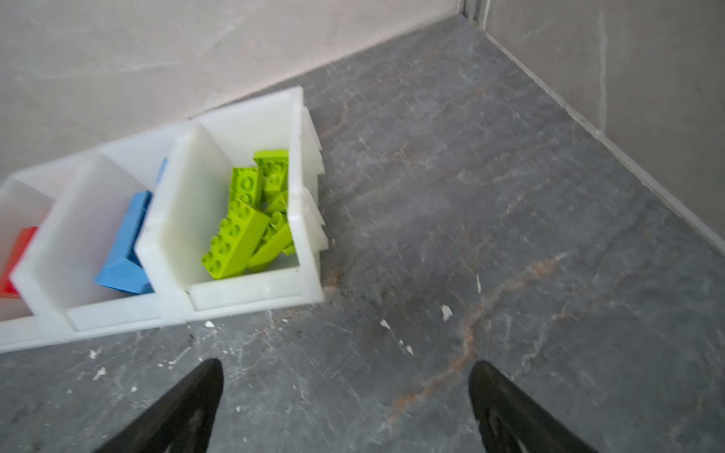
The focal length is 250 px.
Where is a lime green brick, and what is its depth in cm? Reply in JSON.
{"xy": [242, 228], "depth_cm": 20.8}
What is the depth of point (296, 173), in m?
0.188
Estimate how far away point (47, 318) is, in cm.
21.6
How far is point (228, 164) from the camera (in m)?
0.285
